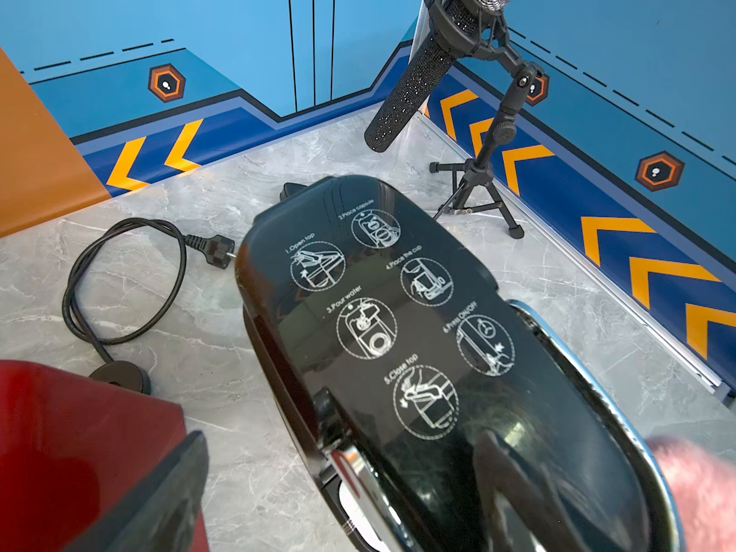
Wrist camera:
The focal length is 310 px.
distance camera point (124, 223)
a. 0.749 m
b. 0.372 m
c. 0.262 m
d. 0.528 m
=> b.
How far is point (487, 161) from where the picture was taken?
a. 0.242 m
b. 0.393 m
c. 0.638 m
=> b.
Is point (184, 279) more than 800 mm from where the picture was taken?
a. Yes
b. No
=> b.
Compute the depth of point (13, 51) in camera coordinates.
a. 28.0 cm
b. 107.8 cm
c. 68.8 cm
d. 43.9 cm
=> a.
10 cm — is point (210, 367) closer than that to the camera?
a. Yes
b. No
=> b.
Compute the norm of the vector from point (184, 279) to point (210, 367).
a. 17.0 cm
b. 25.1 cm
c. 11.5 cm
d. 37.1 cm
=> c.
